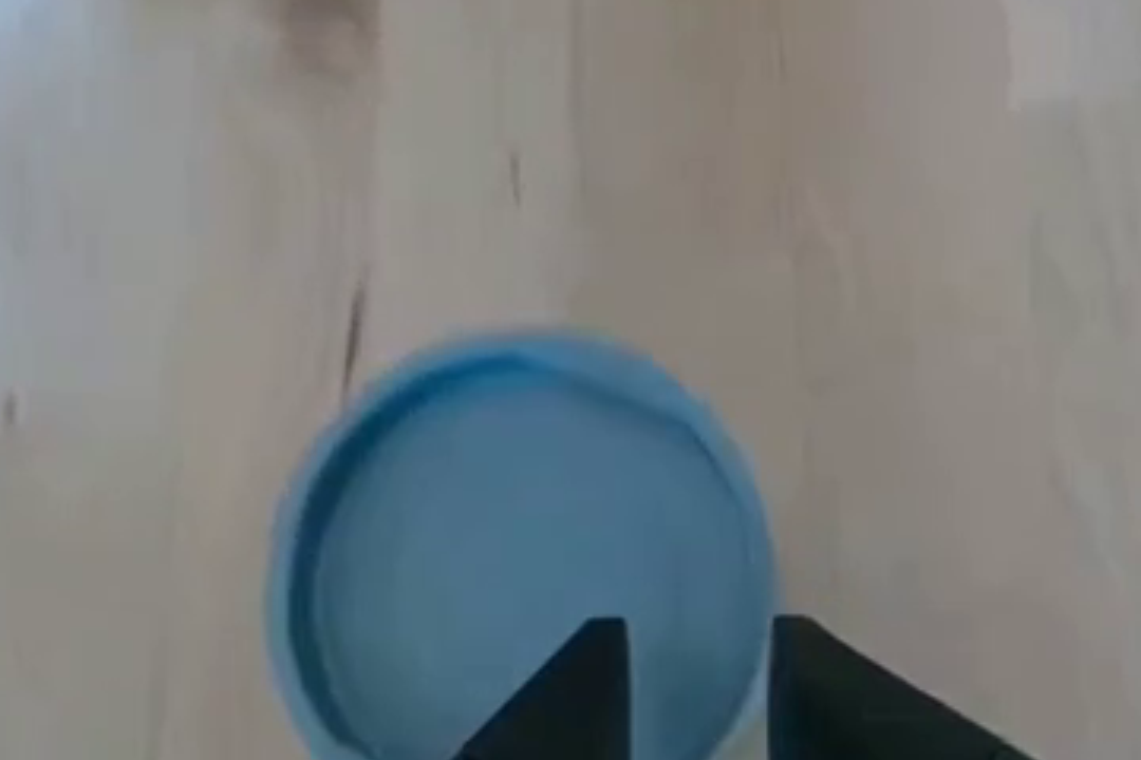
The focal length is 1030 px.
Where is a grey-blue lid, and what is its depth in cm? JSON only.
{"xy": [521, 498], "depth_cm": 13.5}
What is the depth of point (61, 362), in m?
0.246
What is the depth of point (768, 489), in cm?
20.3
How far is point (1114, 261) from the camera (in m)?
0.198
